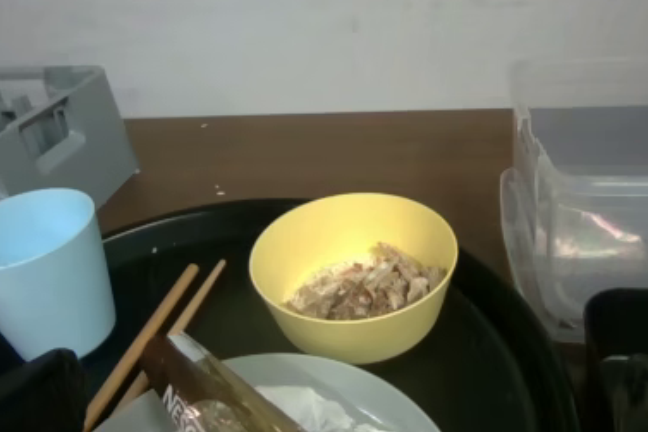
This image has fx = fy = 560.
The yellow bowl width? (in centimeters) 11.7
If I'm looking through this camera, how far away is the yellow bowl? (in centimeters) 37.8
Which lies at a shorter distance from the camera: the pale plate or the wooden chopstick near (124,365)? pale plate
